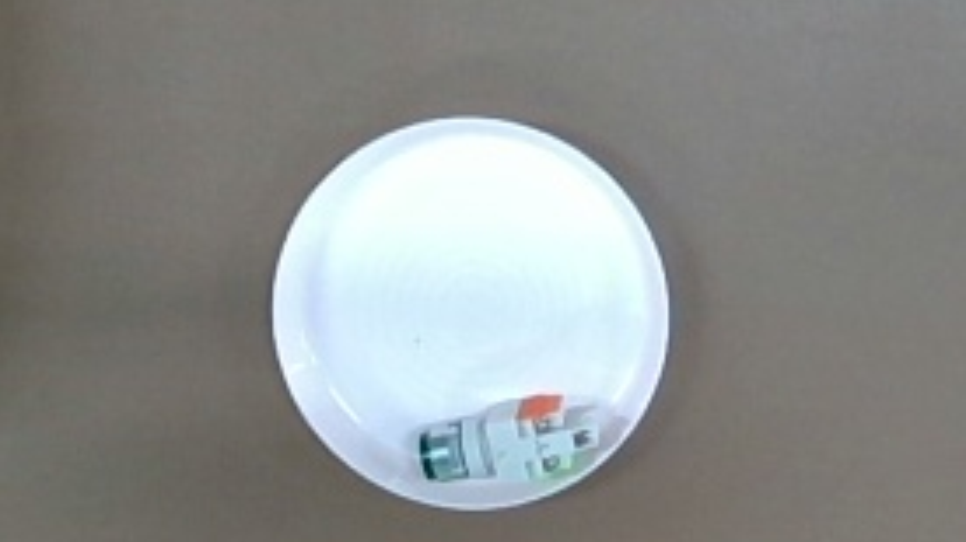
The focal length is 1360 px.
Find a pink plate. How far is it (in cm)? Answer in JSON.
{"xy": [474, 271], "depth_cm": 63.7}
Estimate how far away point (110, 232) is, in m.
0.647
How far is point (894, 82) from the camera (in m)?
0.628
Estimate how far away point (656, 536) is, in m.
0.655
